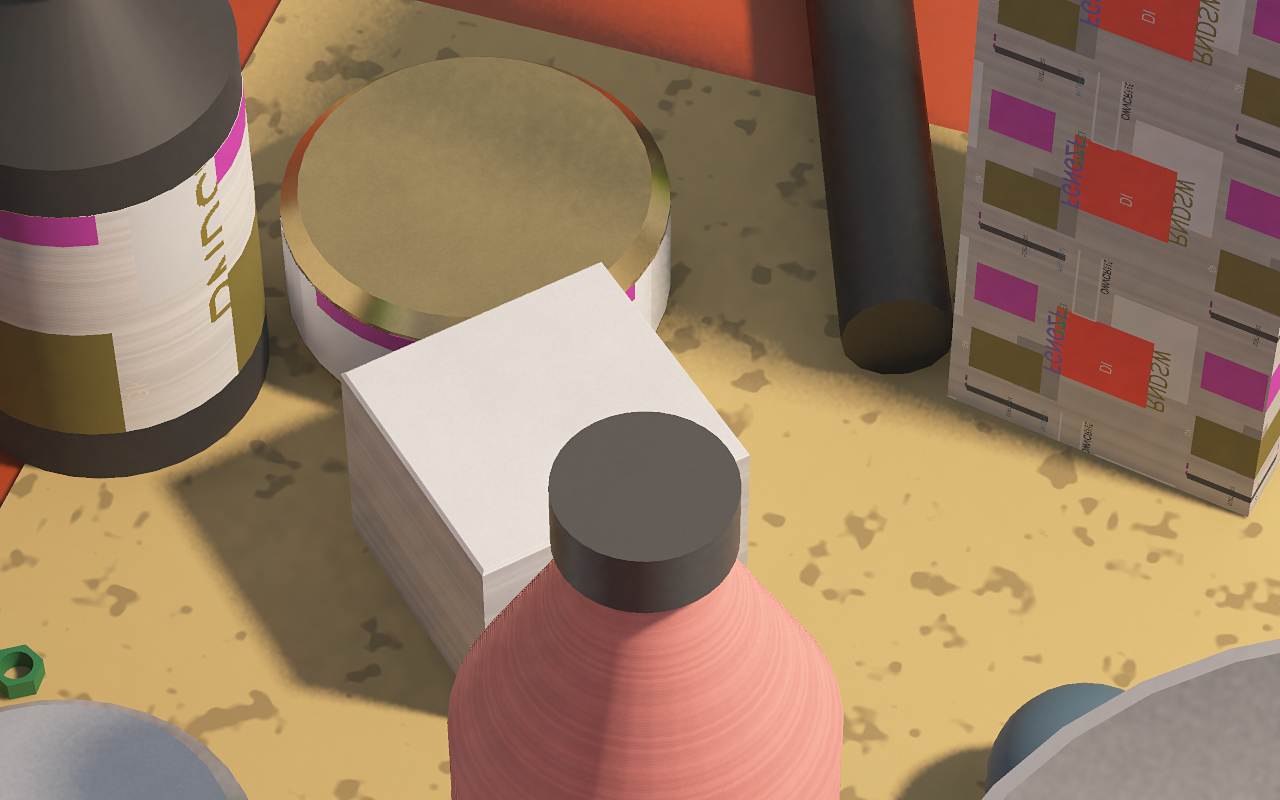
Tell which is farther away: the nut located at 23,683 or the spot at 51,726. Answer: the nut located at 23,683
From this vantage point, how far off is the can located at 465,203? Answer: 94.3 cm
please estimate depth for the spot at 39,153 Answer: 86.4 cm
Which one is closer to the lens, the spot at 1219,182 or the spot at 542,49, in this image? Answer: the spot at 1219,182
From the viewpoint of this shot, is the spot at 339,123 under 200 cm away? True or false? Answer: true
